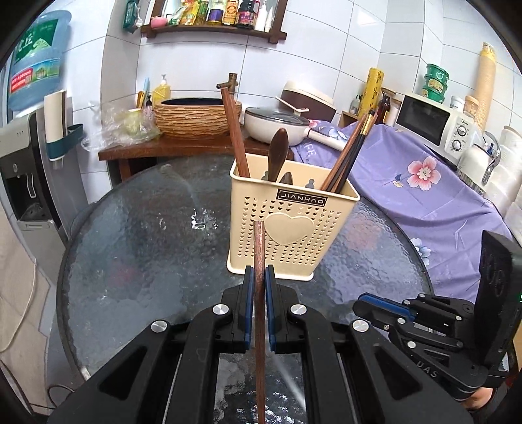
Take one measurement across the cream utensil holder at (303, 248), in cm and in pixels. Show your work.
Real size ≈ 13.3 cm
Opposite edges: (230, 212), (343, 224)
Size in the image = √((343 − 230)² + (224 − 212)²) = 114 px
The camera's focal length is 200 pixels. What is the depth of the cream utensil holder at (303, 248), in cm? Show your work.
Distance = focal length × real size / size in the image = 200 × 13.3 / 114 = 23.3 cm
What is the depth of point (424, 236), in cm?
55.0
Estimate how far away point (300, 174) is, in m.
0.258
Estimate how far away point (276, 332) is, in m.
0.072
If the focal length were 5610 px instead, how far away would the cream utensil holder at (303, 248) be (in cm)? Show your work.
Distance = focal length × real size / size in the image = 5610 × 13.3 / 114 = 654.5 cm
